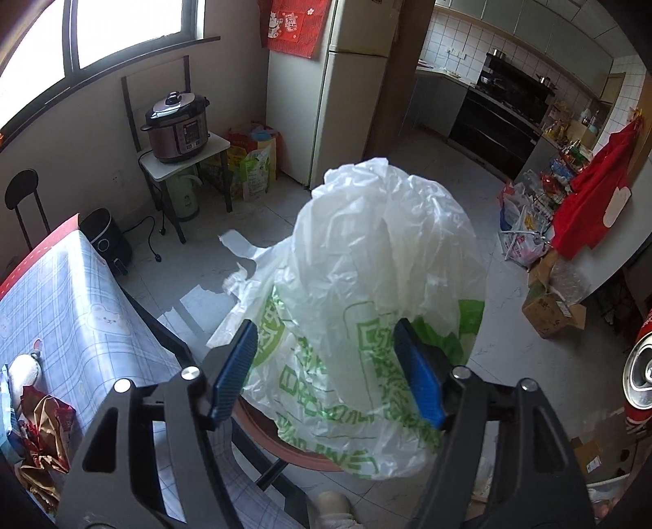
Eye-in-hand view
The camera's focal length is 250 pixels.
The spot at (x=376, y=73) vs the plastic bag at (x=379, y=293): is the first one nearer the camera? Return a boolean.
false
The spot at (x=153, y=412) vs the red-brown bin at (x=289, y=455): is the first one nearer the camera? Return a boolean.
true
The spot at (x=364, y=367) vs the spot at (x=186, y=287): is the first one nearer the camera? Return a boolean.
true
The spot at (x=374, y=320) vs the spot at (x=361, y=83): is the first one nearer the camera? Return a boolean.
true
